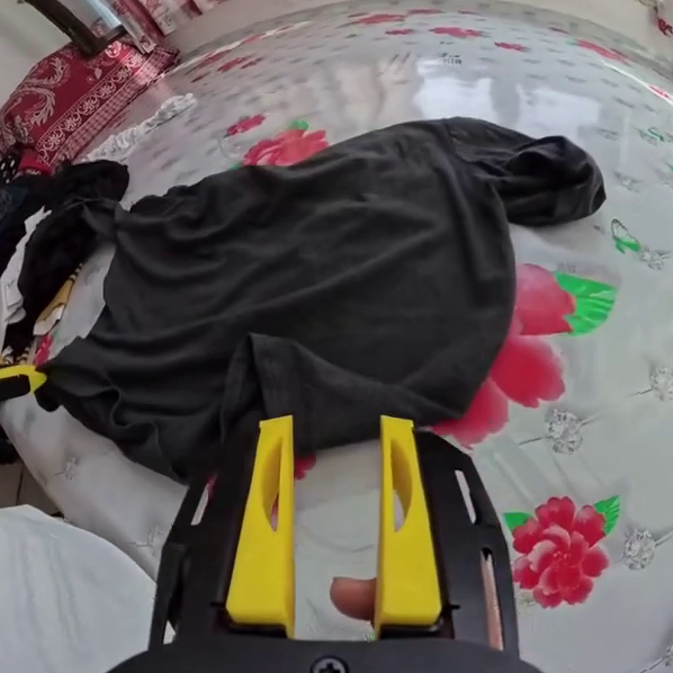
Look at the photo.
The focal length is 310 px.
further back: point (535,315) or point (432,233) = point (432,233)
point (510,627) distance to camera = 4.1 cm
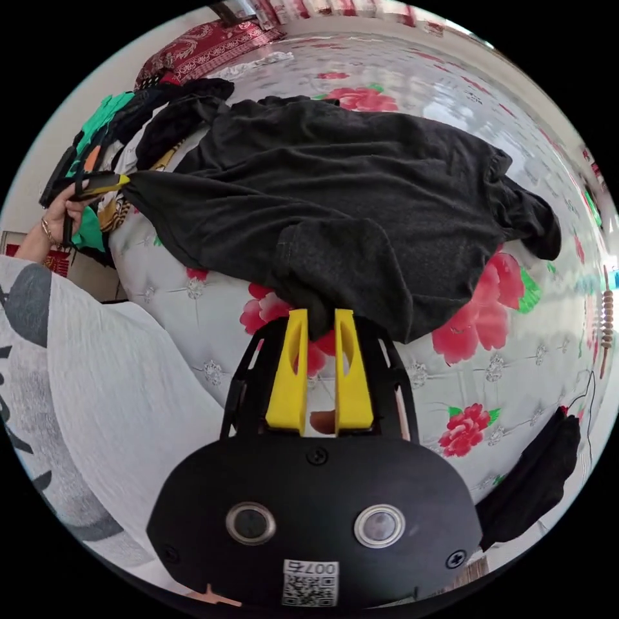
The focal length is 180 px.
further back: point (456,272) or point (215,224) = point (215,224)
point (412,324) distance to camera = 16.6 cm
